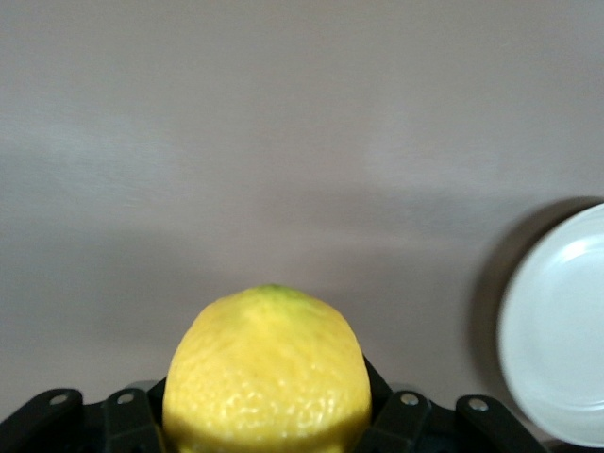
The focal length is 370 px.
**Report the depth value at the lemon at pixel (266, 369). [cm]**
9.5

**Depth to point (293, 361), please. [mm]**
98

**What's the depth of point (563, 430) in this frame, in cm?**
28.6

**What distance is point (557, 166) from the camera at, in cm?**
28.1

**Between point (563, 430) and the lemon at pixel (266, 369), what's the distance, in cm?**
31.2

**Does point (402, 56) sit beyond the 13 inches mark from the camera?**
no

